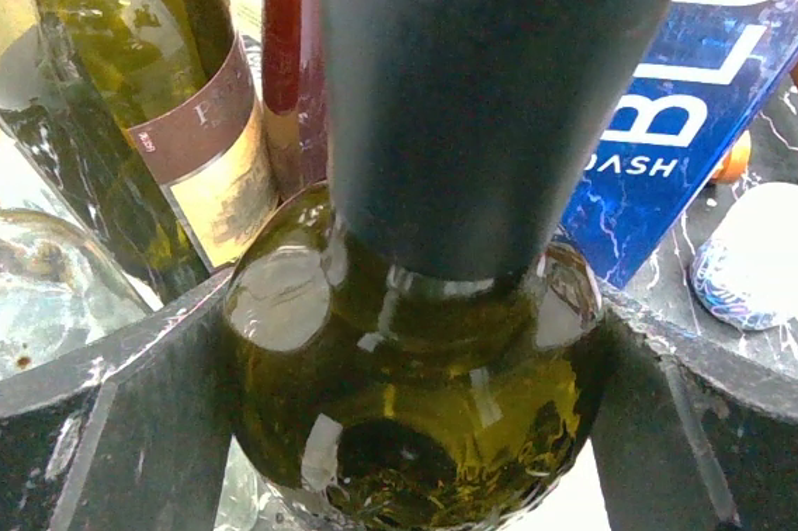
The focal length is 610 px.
Prompt: What distance is the dark bottle near (292, 56) from the robot's fingertips? (in centimeters) Format: JSON
Response: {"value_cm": 7.6}

